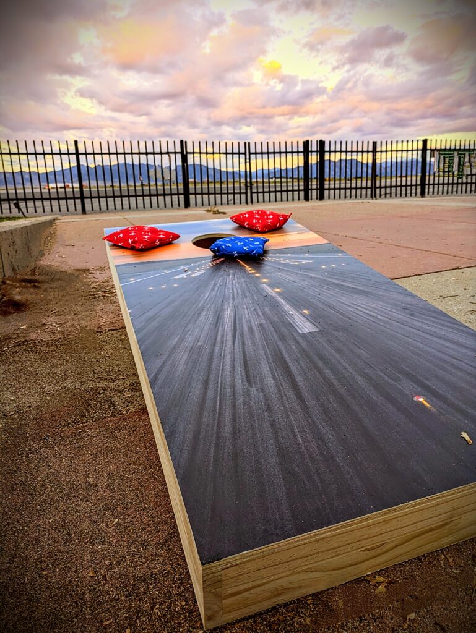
Q: I'm curious how long the red bean bag with white stars near column 141, row 237 is. Answer in a sentence.
A: Along its longest axis, the red bean bag with white stars near column 141, row 237 measures 0.20 m.
Q: Please give distance of the blue bean bag with white stars near column 239, row 246 from the red bean bag with white stars near column 141, row 237. Answer in a sentence.
A: The blue bean bag with white stars near column 239, row 246 and the red bean bag with white stars near column 141, row 237 sit about 0.27 m from each other.
